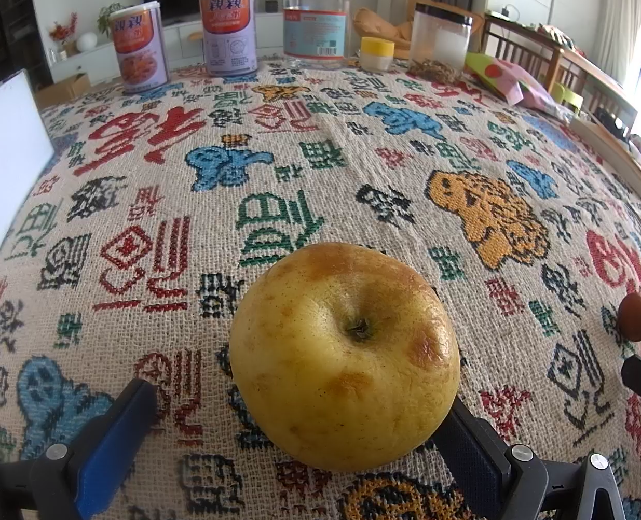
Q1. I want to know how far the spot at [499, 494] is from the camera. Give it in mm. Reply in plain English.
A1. The spot at [499, 494] lies at roughly 54 mm from the camera.

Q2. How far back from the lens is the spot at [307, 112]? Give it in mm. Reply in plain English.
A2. From the viewpoint of this photo, the spot at [307, 112] is 258 mm away.

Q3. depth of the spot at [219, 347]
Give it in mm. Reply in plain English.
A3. The z-distance from the camera to the spot at [219, 347] is 116 mm.

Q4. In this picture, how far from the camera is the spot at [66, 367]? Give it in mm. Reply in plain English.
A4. The spot at [66, 367] lies at roughly 100 mm from the camera.

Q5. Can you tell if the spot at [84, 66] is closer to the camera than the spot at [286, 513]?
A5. Nope

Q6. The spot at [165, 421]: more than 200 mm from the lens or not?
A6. Nope

